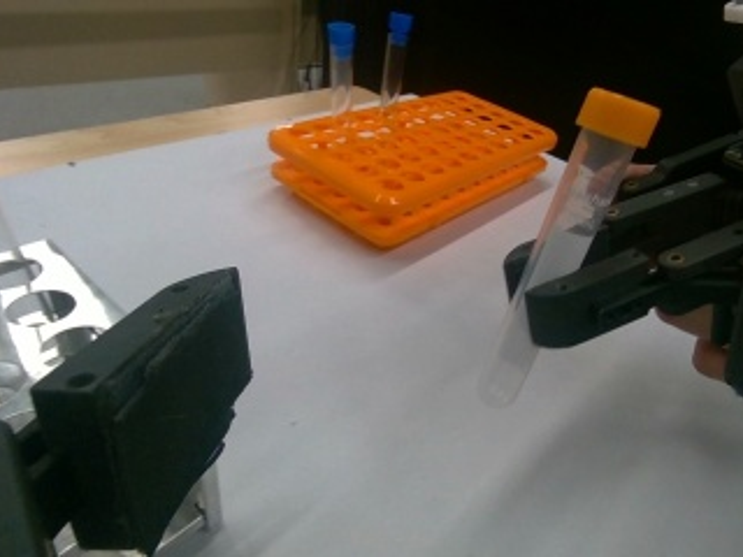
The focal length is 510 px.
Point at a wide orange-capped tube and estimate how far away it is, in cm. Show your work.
Pixel: (616, 117)
Edge pixels: (584, 105), (652, 129)
Size in pixels = √((652 − 584)² + (129 − 105)²) = 72 px
Real size ≈ 1.9 cm
Distance from the camera = focal length × real size ÷ size in pixels = 510 × 1.9 ÷ 72 = 13.5 cm
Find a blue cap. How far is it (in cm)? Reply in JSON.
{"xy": [340, 29], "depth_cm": 32.0}
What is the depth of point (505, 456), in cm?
23.5
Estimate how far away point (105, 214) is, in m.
0.327
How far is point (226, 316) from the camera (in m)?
0.083
